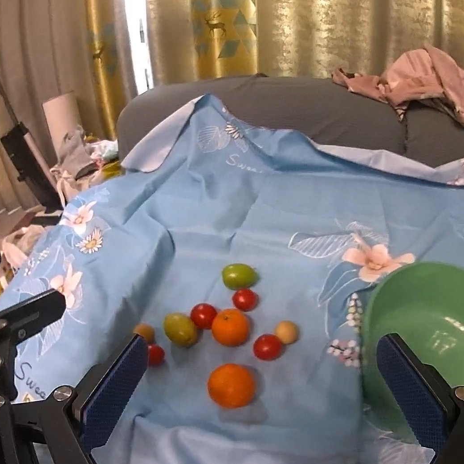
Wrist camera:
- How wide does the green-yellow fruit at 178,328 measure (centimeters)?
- 4.4 centimeters
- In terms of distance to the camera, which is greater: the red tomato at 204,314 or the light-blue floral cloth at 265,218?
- the light-blue floral cloth
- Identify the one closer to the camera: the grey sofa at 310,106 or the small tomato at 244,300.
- the small tomato
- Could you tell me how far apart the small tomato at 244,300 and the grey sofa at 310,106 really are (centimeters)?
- 47.4 centimeters
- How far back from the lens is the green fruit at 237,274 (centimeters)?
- 34.2 centimeters
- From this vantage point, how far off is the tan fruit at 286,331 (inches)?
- 11.2 inches
